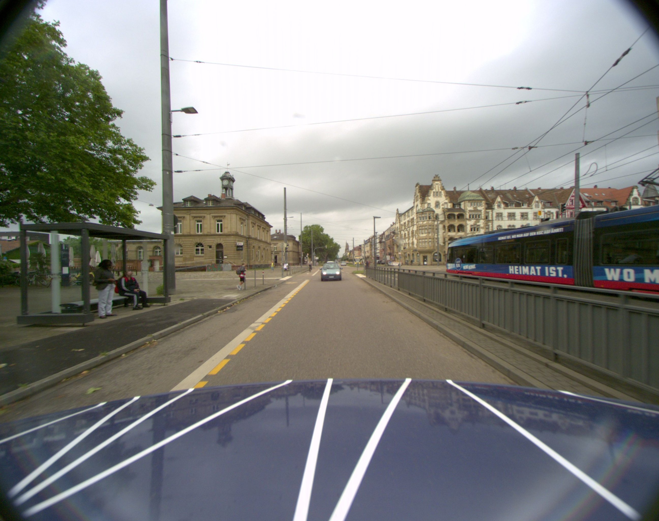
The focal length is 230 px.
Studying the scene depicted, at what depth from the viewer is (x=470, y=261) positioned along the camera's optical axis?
18361 mm

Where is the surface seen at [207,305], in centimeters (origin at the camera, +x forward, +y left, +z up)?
(912, 487, -165)

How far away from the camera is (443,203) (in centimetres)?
6498

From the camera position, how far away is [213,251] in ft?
122

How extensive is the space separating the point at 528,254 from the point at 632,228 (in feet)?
14.3

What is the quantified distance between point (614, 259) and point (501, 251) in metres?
6.05

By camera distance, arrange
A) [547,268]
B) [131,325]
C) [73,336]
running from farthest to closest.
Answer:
[547,268]
[131,325]
[73,336]

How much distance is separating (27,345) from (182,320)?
9.00ft

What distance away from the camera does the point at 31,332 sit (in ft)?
17.9

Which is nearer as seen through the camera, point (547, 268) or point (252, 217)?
point (547, 268)

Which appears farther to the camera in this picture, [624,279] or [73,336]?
[624,279]

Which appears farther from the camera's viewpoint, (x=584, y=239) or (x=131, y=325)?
(x=584, y=239)

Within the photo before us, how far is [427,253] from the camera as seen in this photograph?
65.5m

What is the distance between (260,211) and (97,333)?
47.7 meters

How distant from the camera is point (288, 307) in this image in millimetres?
8741

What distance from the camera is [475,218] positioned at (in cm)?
6311

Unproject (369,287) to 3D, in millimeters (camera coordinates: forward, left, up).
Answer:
(14243, -2369, -1507)

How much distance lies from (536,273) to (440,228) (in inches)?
2265

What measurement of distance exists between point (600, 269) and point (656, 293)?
5.84 ft

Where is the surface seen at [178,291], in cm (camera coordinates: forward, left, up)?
(1300, 856, -160)

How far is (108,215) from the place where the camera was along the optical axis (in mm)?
20034

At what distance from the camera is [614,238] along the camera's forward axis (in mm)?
8690

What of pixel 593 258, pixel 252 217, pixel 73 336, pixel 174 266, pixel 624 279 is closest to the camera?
pixel 73 336
